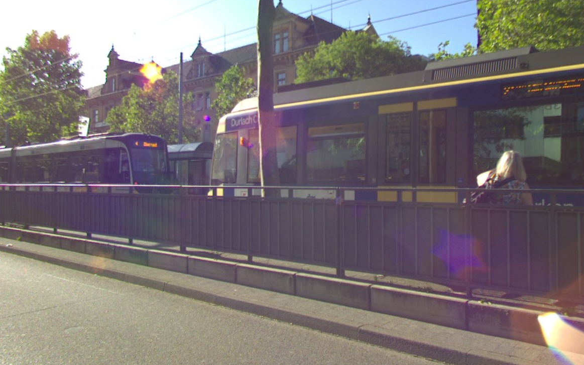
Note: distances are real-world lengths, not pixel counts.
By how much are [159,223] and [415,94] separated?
4.88 meters

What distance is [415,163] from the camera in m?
8.79

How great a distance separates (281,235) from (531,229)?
2.81 meters

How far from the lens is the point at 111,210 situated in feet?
28.1

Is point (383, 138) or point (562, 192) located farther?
point (383, 138)

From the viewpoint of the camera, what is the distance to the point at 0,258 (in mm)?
9613

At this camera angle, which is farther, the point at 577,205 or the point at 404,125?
the point at 404,125

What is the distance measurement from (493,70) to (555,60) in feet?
2.99

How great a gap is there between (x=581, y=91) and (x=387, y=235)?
419cm

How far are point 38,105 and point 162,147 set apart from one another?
62.6 ft

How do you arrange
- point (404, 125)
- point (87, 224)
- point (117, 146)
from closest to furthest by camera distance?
point (87, 224) → point (404, 125) → point (117, 146)

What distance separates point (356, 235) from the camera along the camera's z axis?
519cm

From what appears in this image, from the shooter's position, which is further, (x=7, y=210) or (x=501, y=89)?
(x=7, y=210)

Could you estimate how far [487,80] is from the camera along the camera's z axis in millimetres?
7971

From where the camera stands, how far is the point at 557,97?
24.1ft

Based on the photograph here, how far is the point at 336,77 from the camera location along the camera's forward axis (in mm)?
10472

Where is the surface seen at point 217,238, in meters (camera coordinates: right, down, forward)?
(-1.00, 0.72, 6.73)

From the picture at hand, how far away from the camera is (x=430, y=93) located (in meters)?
8.66

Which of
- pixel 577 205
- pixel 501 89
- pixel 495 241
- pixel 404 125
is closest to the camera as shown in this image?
pixel 577 205

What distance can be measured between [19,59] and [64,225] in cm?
3250

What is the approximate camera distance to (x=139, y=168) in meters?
21.5

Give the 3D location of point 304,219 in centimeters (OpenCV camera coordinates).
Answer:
(14, 41, 569)

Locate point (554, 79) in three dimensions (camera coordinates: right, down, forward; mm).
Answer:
(3893, -1485, 7382)
